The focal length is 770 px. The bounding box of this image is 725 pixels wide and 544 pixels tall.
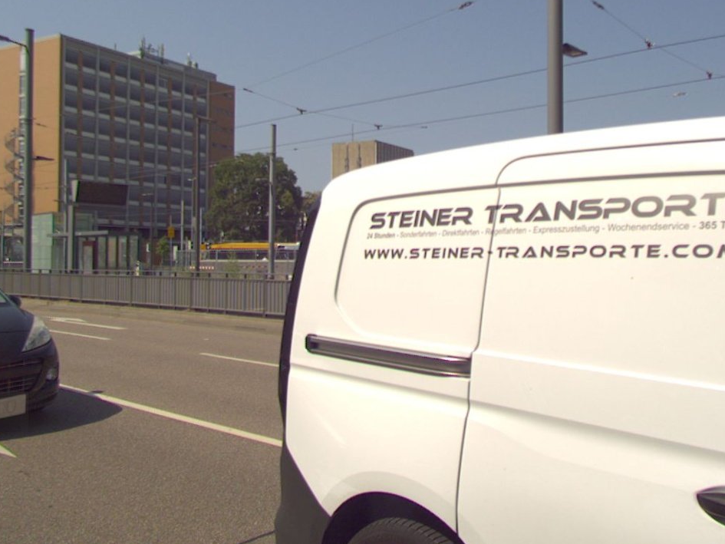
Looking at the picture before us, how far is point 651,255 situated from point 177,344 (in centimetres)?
1255

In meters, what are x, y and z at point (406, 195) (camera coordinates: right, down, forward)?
(0.14, -0.24, 2.47)

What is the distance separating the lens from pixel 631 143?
1.89 meters

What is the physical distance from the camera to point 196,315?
18.3 m

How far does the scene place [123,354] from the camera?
1206 centimetres

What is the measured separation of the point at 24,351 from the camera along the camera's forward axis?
6687 mm

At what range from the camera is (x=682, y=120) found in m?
1.84

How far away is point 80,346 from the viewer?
1318cm

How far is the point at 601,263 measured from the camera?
1819 millimetres

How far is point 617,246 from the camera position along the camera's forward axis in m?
1.83

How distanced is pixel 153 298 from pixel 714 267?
19176 mm

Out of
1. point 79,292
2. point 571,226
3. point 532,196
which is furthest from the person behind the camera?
point 79,292

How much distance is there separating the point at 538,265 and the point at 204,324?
15865 millimetres

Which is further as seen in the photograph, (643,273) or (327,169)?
(327,169)

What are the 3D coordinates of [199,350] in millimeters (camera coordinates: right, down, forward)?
(-2677, 1241, 12827)

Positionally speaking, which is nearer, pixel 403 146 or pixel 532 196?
pixel 532 196

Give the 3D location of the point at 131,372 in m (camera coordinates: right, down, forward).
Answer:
(-2.91, 1.23, 9.89)

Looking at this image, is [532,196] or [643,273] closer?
[643,273]

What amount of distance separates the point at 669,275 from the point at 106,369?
9.23m

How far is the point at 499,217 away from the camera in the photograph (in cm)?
218

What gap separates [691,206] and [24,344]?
20.6 feet

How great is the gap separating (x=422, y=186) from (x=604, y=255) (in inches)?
27.6

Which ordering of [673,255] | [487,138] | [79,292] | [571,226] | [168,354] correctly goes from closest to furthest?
[673,255] < [571,226] < [487,138] < [168,354] < [79,292]
